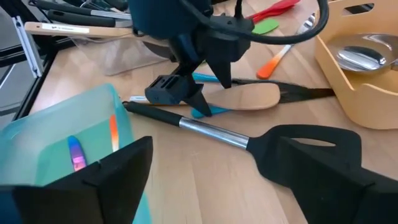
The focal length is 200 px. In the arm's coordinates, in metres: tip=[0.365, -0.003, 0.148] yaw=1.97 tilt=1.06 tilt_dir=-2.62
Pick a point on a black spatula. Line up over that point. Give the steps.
Black spatula: pixel (249, 144)
Spot straight below the gripper: (238, 214)
Offset right in the picture ≈ 0.025 m
Offset up in the picture ≈ 0.083 m
Picture right, in the arm's axes = (cos(yaw), sin(yaw)) = (cos(1.97), sin(1.97)) = (-0.389, 0.921)
Picture up, in the arm's axes = (-sin(yaw), cos(yaw)) = (-0.921, -0.389)
Move = offset right × picture right + offset up × picture up = 0.025 × (-0.389, 0.921) + 0.083 × (-0.921, -0.389) = (-0.086, -0.009) m
Target = tip + move = (0.365, -0.003) + (-0.086, -0.009) = (0.279, -0.012) m
Length of the move = √((-0.086)² + (-0.009)²) = 0.086 m
Lined up to begin with (within 0.02 m)? 0.086 ≥ 0.02, so no
